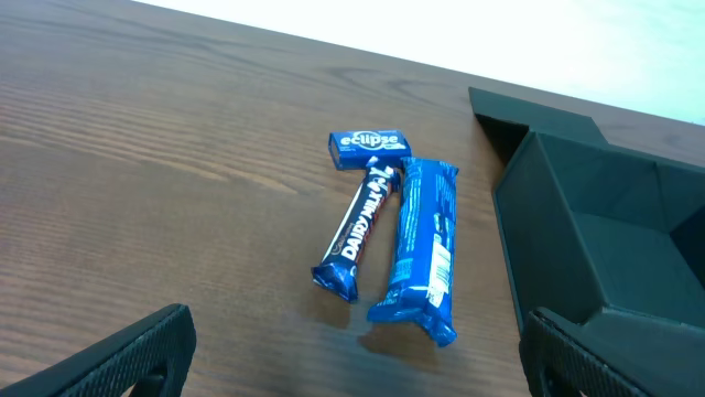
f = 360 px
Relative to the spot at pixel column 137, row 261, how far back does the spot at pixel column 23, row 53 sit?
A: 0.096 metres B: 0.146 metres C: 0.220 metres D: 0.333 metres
B
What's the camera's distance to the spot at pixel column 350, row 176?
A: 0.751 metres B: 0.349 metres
B
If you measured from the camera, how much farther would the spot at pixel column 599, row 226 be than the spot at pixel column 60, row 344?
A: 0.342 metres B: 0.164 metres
B
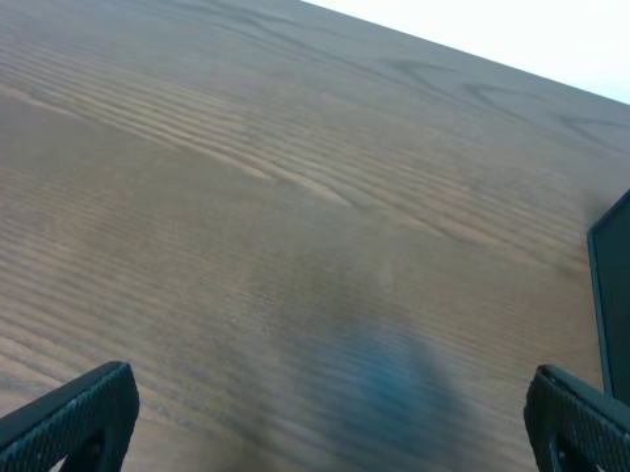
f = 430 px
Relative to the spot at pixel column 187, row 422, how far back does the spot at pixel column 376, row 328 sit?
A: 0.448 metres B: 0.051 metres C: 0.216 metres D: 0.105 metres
B
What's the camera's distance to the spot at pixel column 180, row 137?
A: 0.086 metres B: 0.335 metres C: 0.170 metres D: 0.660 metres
B
